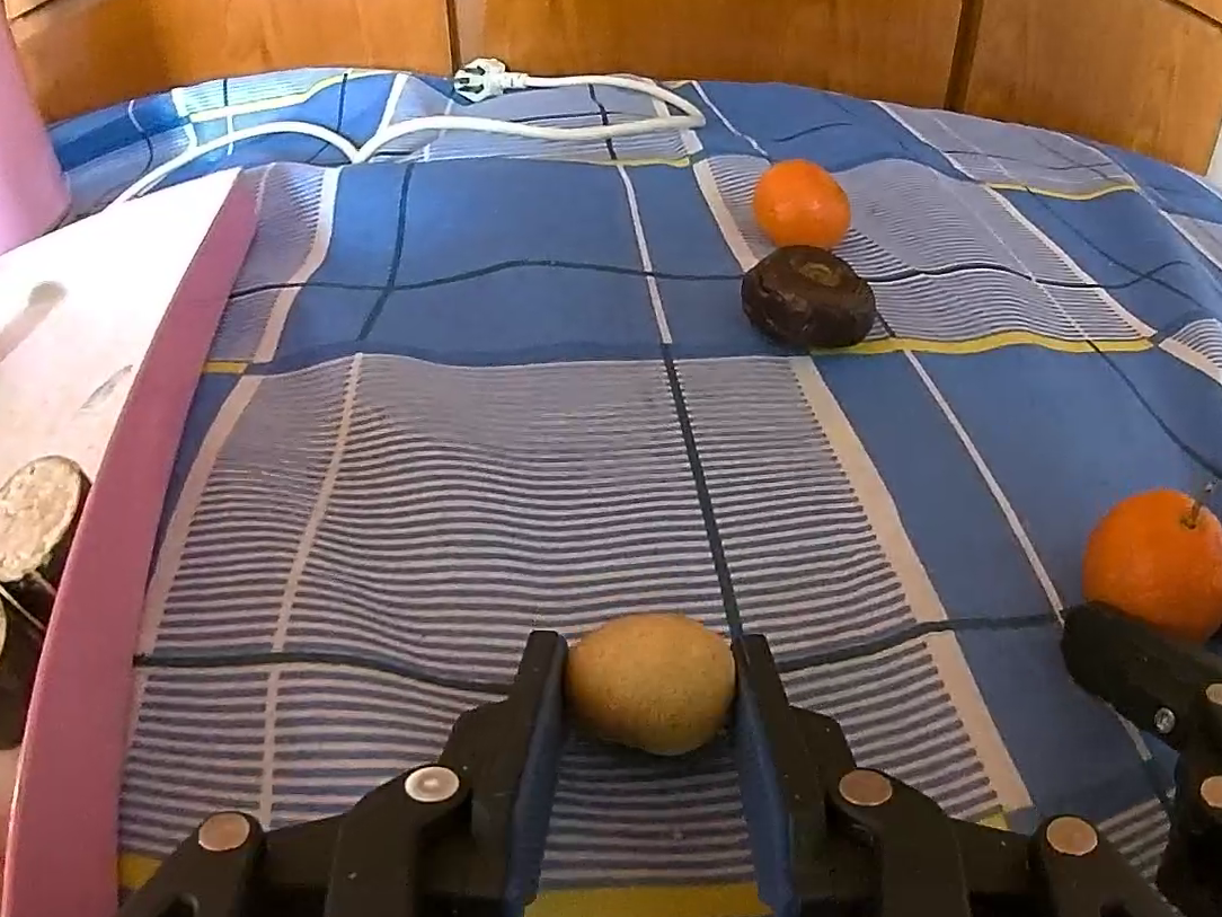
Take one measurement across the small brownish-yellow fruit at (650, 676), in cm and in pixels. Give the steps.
Actual span ≈ 2.2 cm
Edges: (631, 745), (668, 614)
Span in pixels = √((668 - 631)² + (745 - 614)²) = 136 px
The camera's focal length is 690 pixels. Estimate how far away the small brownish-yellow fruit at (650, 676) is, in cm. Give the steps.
Distance from the camera = focal length · actual span / span in pixels = 690 · 2.2 / 136 = 11.2 cm
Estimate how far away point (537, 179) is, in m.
0.27
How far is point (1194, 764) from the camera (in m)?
0.07
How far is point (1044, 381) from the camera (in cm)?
20.2
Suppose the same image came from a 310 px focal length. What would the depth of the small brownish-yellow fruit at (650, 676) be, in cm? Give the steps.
Distance from the camera = focal length · actual span / span in pixels = 310 · 2.2 / 136 = 5.0 cm
